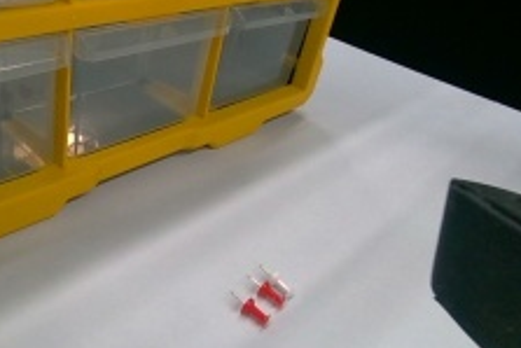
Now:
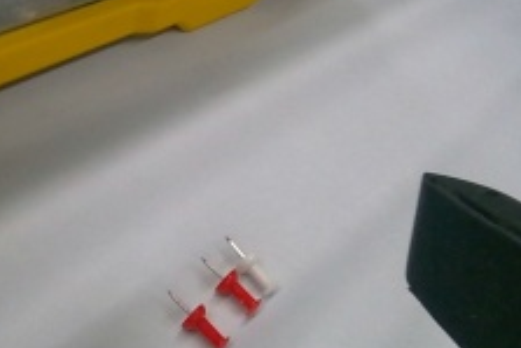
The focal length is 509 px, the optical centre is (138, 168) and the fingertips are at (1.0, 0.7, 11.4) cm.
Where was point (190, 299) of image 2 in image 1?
[243, 296]
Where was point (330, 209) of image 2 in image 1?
[321, 252]
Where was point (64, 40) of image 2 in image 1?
[145, 152]
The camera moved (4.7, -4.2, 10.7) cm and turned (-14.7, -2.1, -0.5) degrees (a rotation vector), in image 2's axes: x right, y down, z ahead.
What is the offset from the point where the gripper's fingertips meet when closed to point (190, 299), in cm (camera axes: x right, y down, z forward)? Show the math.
Same point in image 1: (243, 296)
Lens distortion: small
With the camera's turn undone = (243, 296) rotated by (14.7, 2.1, 0.5) degrees = (259, 164)
Disparity in y = 164 - 299 = -135 px
Pixels from centre = 164 - 168 = -4 px
Depth = (focal length * move down - pixels from centre * move ahead) / disparity = (509 * (-4.2) - (-4) * 10.7) / (-135) = (-2137.8 - (-42.8)) / (-135) = -2095 / (-135) = 15.5 cm
Right of the camera = (x - centre x) * depth / focal length = (190 - 138) * 15.5 / 509 = 1.6 cm
Down from the camera = (y - centre y) * depth / focal length = (299 - 168) * 15.5 / 509 = 4.0 cm
Offset = (right, down, depth) - fingertips = (1.6, 4.0, 15.5) - (1.0, 0.7, 11.4) = (0.6, 3.3, 4.1) cm
Would the fingertips close on that exact spot? no
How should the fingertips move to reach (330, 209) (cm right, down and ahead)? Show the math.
Same point in image 1: (321, 252)
Lens distortion: small
With the camera's turn undone = (321, 252) rotated by (14.7, 2.1, 0.5) degrees = (340, 122)
Disparity in y = 122 - 209 = -87 px
Pixels from centre = 122 - 168 = -46 px
Depth = (focal length * move down - pixels from centre * move ahead) / disparity = (509 * (-4.2) - (-46) * 10.7) / (-87) = (-2137.8 - (-492.2)) / (-87) = -1645.6 / (-87) = 18.9 cm
Right of the camera = (x - centre x) * depth / focal length = (330 - 138) * 18.9 / 509 = 7.1 cm
Down from the camera = (y - centre y) * depth / focal length = (209 - 168) * 18.9 / 509 = 1.5 cm
Offset = (right, down, depth) - fingertips = (7.1, 1.5, 18.9) - (1.0, 0.7, 11.4) = (6.1, 0.8, 7.5) cm
Would the fingertips close on that exact spot? no
